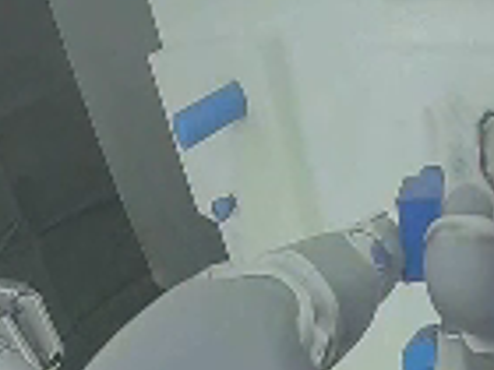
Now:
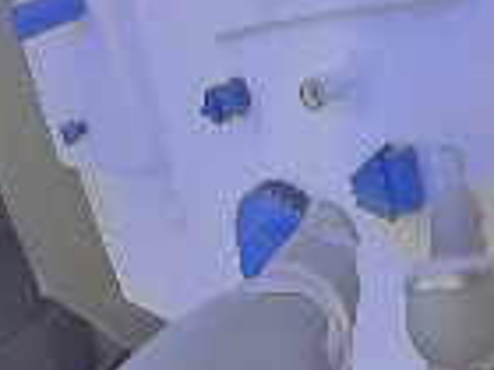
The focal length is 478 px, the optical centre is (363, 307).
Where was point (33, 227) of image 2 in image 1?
[154, 231]
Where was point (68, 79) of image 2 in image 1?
[219, 158]
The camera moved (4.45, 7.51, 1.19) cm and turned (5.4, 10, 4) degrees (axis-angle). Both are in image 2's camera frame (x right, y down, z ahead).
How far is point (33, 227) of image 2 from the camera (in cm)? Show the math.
In image 1: (154, 231)
Lens distortion: too large to triangulate
Depth by eye: about 50.5 cm
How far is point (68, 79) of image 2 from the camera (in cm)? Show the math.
In image 1: (219, 158)
Lens distortion: too large to triangulate
Depth by eye: about 25.5 cm
